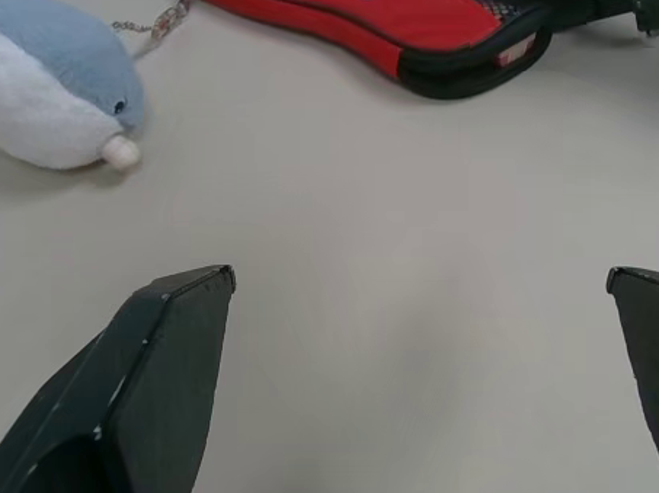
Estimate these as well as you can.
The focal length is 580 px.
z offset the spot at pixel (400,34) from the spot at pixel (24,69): 6.9 centimeters
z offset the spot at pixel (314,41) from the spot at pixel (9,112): 9.9 centimeters
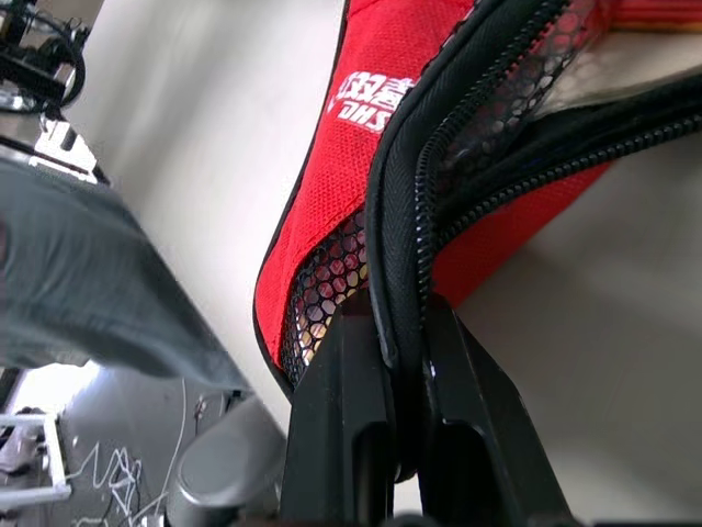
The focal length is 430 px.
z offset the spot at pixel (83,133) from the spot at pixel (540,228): 36.9 centimeters
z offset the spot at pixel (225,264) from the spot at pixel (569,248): 11.7 centimeters
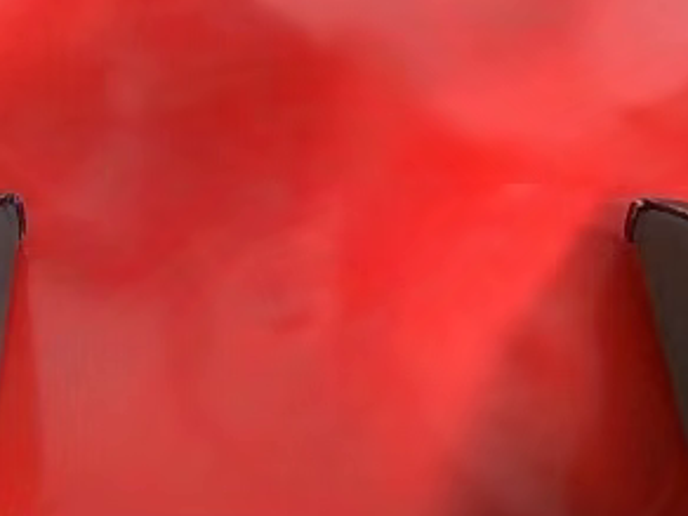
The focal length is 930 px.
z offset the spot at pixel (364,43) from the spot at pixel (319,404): 2.7 centimeters
